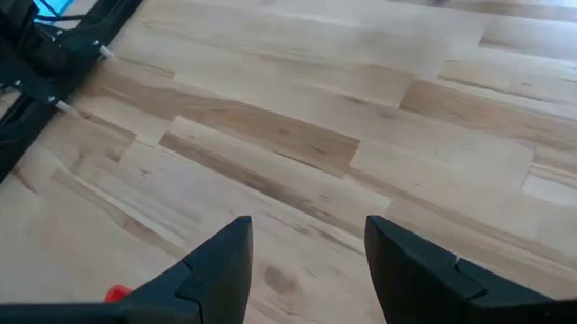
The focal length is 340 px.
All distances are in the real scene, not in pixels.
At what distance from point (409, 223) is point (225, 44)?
32.9 cm

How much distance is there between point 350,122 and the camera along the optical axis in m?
0.35

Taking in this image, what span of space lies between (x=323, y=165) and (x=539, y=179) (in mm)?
178

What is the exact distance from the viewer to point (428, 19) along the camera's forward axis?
0.38 metres

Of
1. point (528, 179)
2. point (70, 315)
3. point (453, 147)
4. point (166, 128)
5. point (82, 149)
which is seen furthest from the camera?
point (82, 149)

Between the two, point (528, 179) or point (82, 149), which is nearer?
point (528, 179)

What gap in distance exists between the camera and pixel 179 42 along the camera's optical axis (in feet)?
1.62

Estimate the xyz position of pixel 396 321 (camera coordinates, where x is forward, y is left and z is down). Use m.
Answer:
(0.084, -0.027, 0.039)

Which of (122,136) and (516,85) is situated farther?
(122,136)

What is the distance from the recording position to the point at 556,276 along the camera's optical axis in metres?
0.24

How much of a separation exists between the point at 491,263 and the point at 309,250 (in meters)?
0.14

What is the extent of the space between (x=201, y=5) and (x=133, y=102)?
18.0 centimetres

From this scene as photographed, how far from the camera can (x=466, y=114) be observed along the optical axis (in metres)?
0.32

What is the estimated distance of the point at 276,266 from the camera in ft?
1.01

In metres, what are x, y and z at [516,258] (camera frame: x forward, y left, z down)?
(0.256, -0.171, 0.072)

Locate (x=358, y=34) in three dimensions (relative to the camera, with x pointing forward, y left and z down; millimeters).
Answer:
(397, -80, -147)

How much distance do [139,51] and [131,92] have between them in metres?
0.08

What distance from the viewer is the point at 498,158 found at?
29.1 centimetres

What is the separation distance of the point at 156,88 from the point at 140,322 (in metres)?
0.48

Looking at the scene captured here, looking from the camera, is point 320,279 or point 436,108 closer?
point 320,279

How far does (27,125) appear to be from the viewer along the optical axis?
1.637ft

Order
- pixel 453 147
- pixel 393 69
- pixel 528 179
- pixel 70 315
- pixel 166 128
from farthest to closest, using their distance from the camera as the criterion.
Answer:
pixel 166 128 → pixel 393 69 → pixel 453 147 → pixel 528 179 → pixel 70 315

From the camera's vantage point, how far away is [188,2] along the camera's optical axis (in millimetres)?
531
